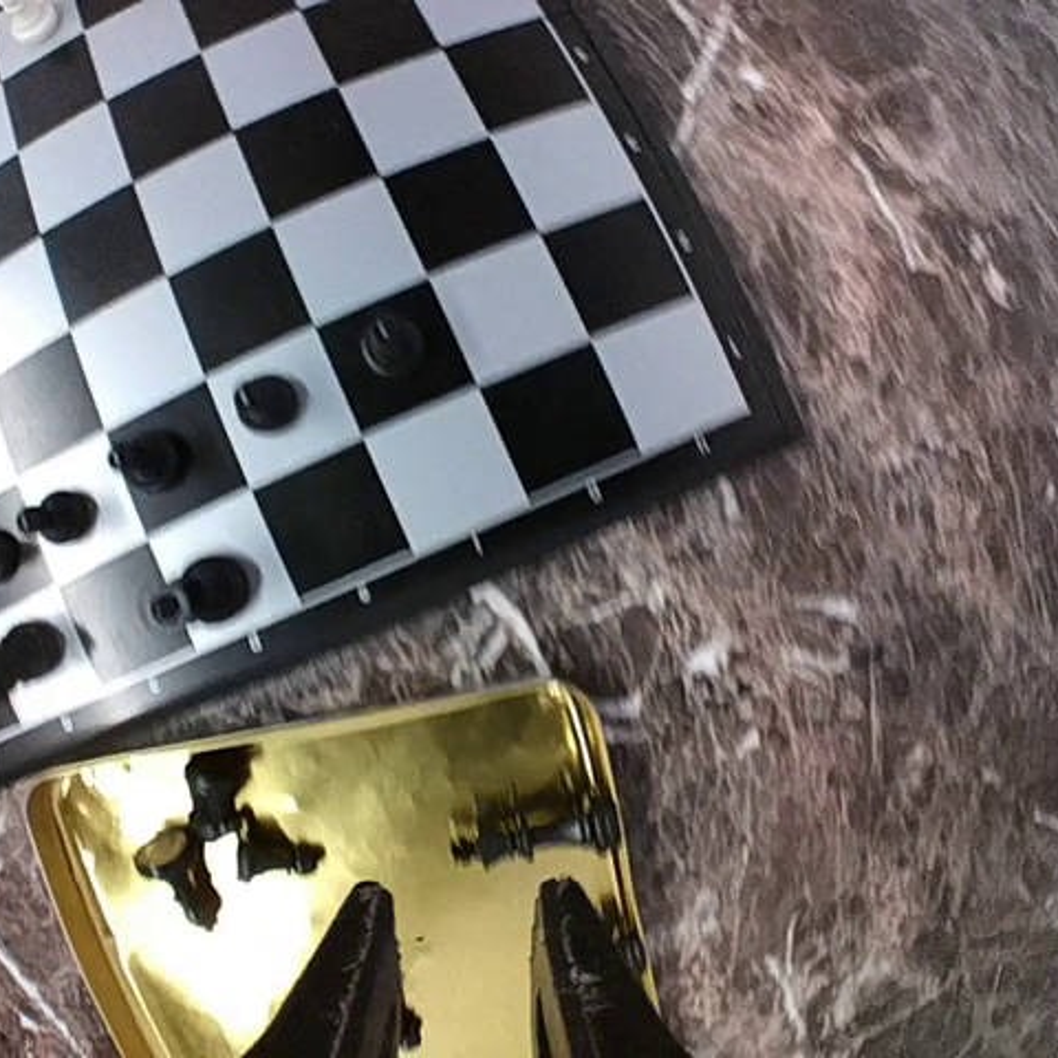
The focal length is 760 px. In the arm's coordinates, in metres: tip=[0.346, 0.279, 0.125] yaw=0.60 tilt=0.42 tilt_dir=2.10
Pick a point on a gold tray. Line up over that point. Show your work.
Gold tray: at (382, 787)
Going straight down, the gripper lands at: (453, 709)
Offset right in the picture ~ -0.020 m
Offset up in the picture ~ -0.024 m
Picture right, in the arm's axes = (cos(yaw), sin(yaw)) = (cos(0.60), sin(0.60)) = (0.825, 0.565)
Picture up, in the arm's axes = (-sin(yaw), cos(yaw)) = (-0.565, 0.825)
Move = offset right * picture right + offset up * picture up = -0.020 * (0.825, 0.565) + (-0.024) * (-0.565, 0.825) = (-0.003, -0.031) m
Goal = tip + move = (0.346, 0.279) + (-0.003, -0.031) = (0.343, 0.248) m
Distance to move = sqrt((-0.003)**2 + (-0.031)**2) = 0.031 m
Lined up before moving (within 0.02 m)? 0.031 >= 0.02, so no
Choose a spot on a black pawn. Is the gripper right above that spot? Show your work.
Black pawn: at (65, 516)
Going straight down, the gripper lands at: (453, 709)
Offset right in the picture ~ -0.102 m
Offset up in the picture ~ 0.054 m
Picture right, in the arm's axes = (cos(yaw), sin(yaw)) = (cos(0.60), sin(0.60)) = (0.825, 0.565)
Picture up, in the arm's axes = (-sin(yaw), cos(yaw)) = (-0.565, 0.825)
Move = offset right * picture right + offset up * picture up = -0.102 * (0.825, 0.565) + 0.054 * (-0.565, 0.825) = (-0.115, -0.013) m
Goal = tip + move = (0.346, 0.279) + (-0.115, -0.013) = (0.231, 0.266) m
Distance to move = sqrt((-0.115)**2 + (-0.013)**2) = 0.116 m
Lined up (within 0.02 m)? 0.116 >= 0.02, so no
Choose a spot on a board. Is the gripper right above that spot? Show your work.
Board: at (166, 203)
Going straight down, the gripper lands at: (453, 709)
Offset right in the picture ~ -0.079 m
Offset up in the picture ~ 0.140 m
Picture right, in the arm's axes = (cos(yaw), sin(yaw)) = (cos(0.60), sin(0.60)) = (0.825, 0.565)
Picture up, in the arm's axes = (-sin(yaw), cos(yaw)) = (-0.565, 0.825)
Move = offset right * picture right + offset up * picture up = -0.079 * (0.825, 0.565) + 0.140 * (-0.565, 0.825) = (-0.144, 0.071) m
Goal = tip + move = (0.346, 0.279) + (-0.144, 0.071) = (0.202, 0.350) m
Distance to move = sqrt((-0.144)**2 + 0.071**2) = 0.161 m
Lined up (within 0.02 m)? 0.161 >= 0.02, so no
